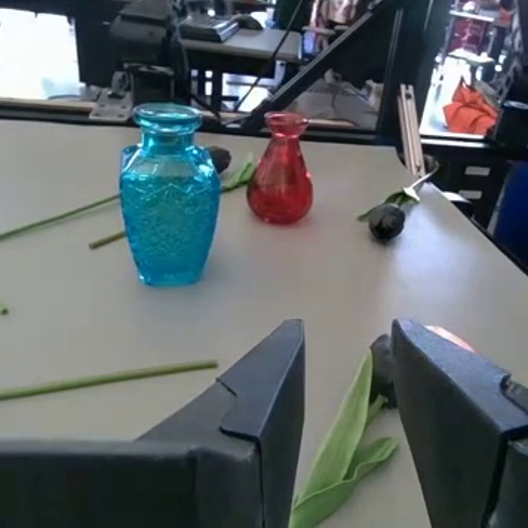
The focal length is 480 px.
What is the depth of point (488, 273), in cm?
45.3
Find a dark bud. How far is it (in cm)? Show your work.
Position in the image: (386, 217)
Opposite edges: (373, 235), (400, 207)
Size in the image = sqrt((400 - 373)^2 + (235 - 207)^2) = 39 px
Physical size ≈ 4.1 cm
Depth = focal length * physical size / size in the image = 480 * 4.1 / 39 = 50.5 cm
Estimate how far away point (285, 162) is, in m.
0.468
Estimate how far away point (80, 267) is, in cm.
37.9
